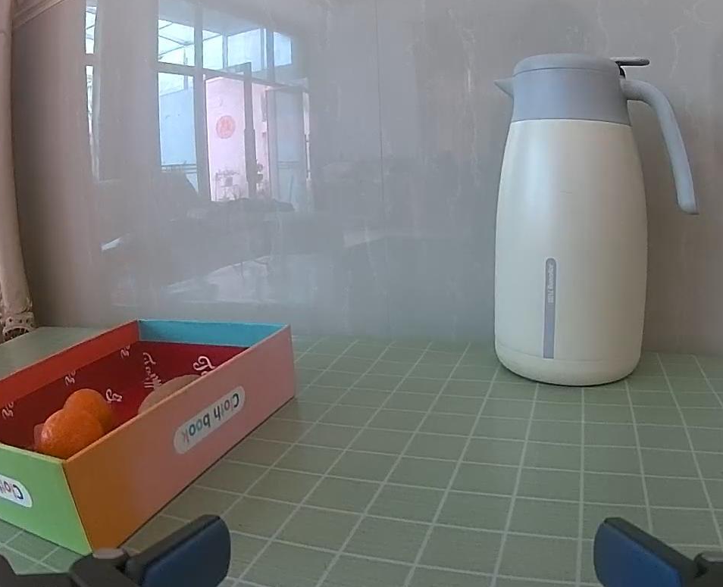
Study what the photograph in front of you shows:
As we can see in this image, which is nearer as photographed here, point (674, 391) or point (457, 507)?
point (457, 507)

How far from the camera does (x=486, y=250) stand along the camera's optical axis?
0.570 metres

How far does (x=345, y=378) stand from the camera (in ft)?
1.614

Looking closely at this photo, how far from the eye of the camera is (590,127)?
0.400 metres

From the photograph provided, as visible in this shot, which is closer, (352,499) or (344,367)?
(352,499)

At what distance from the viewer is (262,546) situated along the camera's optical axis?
257 millimetres

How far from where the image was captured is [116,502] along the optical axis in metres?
0.260

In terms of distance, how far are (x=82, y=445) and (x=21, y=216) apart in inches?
28.76

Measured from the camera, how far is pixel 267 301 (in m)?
0.681

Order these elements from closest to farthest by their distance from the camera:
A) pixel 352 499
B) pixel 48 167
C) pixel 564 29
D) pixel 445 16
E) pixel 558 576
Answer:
pixel 558 576
pixel 352 499
pixel 564 29
pixel 445 16
pixel 48 167

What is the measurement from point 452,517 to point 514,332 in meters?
0.214

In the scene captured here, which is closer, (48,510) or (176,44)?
(48,510)

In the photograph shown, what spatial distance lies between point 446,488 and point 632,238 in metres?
0.252

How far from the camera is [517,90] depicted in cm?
43.7

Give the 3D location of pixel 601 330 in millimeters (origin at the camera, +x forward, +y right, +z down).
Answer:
(416, 187, 25)

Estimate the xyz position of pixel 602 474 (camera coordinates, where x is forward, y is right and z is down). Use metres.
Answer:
(0.296, 0.141, 0.103)

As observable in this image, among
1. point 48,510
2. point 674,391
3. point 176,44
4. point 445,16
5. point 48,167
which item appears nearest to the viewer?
point 48,510

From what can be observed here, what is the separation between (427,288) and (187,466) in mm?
350

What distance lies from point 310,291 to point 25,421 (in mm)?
358

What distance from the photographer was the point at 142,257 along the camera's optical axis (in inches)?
29.46

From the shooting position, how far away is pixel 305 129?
0.624 m

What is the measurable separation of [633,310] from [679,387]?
0.247ft

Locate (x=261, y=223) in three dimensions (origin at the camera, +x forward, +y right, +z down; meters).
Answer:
(0.666, -0.119, -0.085)
